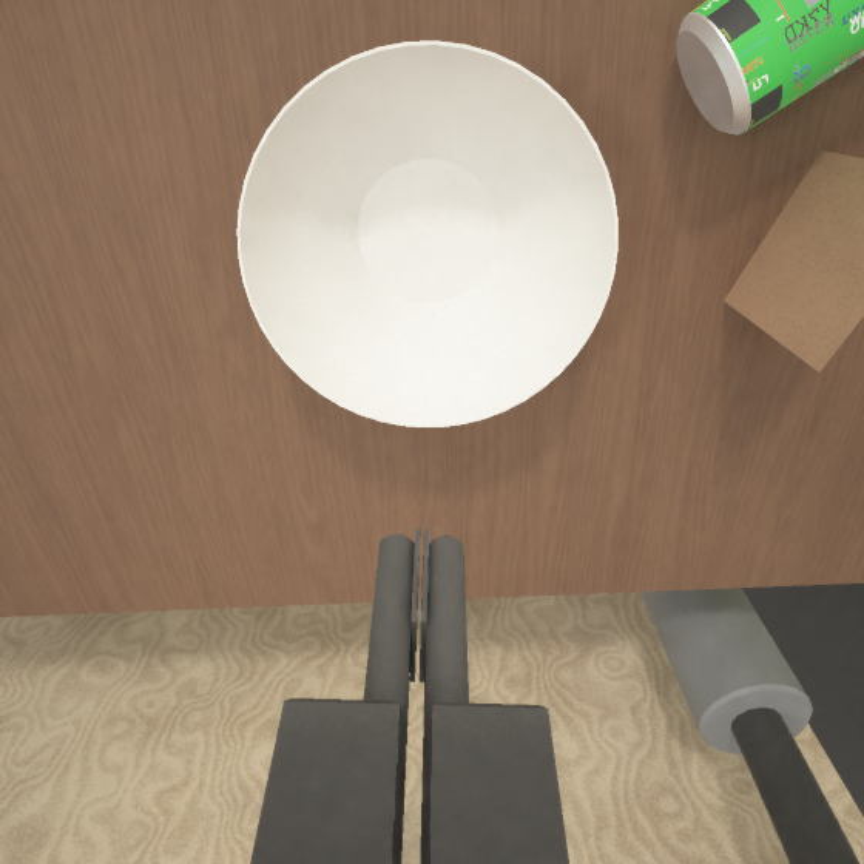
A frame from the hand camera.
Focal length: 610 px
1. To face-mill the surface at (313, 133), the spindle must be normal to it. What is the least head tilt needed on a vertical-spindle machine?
about 53°
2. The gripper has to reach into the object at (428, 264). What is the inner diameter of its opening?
about 0.159 m
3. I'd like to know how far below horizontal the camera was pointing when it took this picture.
about 60°
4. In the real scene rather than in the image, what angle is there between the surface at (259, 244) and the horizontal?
about 58°
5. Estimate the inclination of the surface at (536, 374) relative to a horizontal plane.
about 63°
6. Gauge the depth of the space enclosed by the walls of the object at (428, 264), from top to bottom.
about 0.056 m
